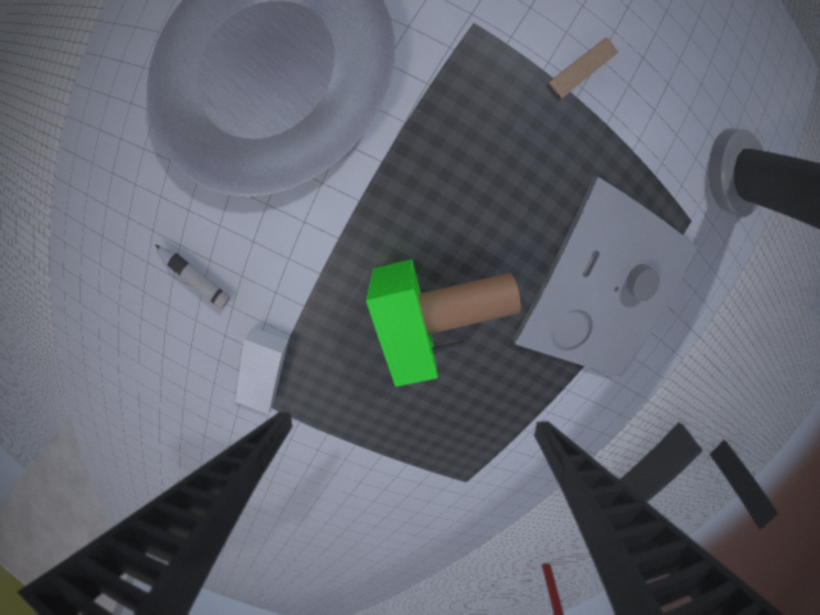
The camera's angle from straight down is 26 degrees.
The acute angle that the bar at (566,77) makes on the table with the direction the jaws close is 46 degrees.
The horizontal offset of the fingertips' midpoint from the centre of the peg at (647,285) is 211 mm.
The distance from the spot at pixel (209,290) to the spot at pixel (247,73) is 177 mm.
